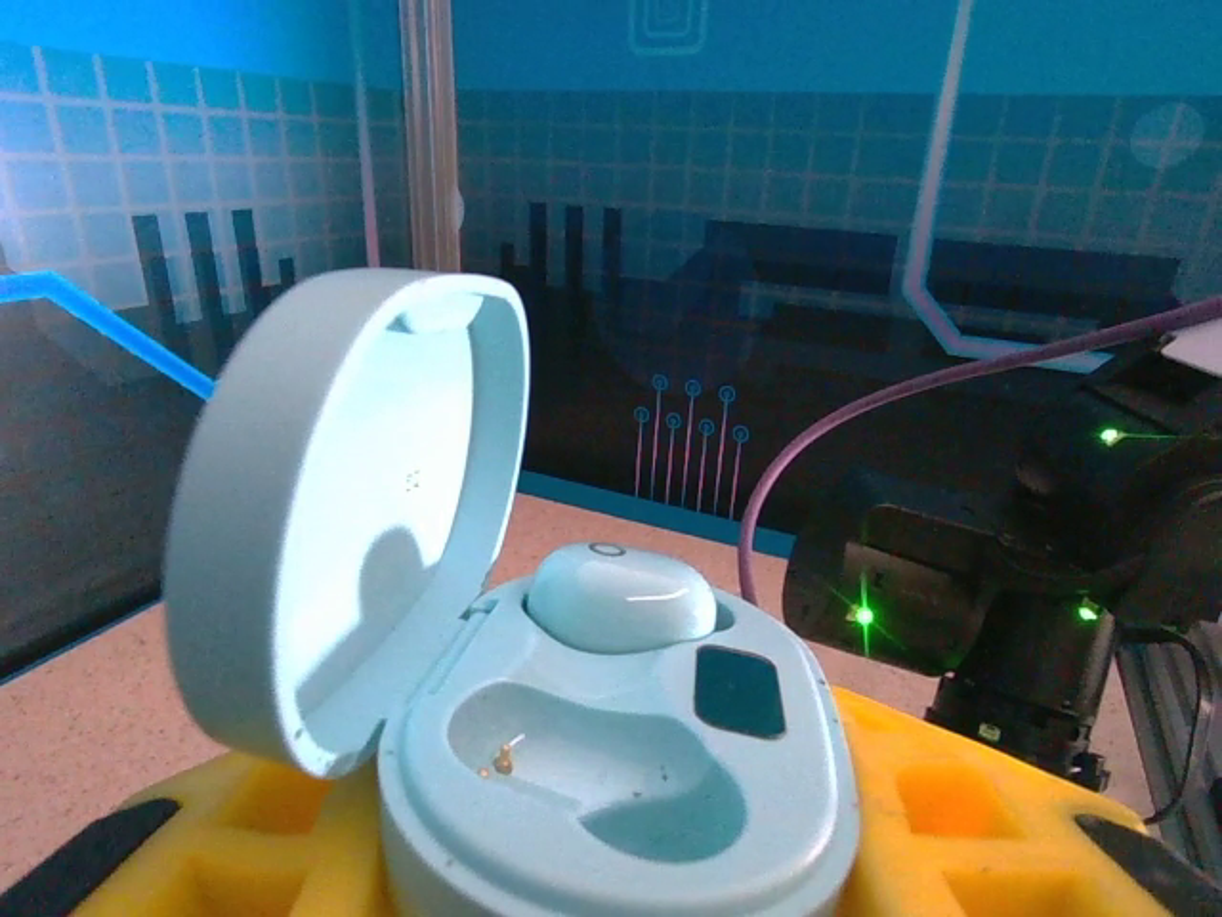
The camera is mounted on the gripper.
**Quick one: in the image, is the seated earbud right of the lid or left of it?**
right

**To bring the charging case @ (558, 778) over to the lid, does the robot need to move it down or up in the image?**
up

**Horizontally in the photo, is the path from the charging case @ (558, 778) to the lid to the right or to the left?**
left

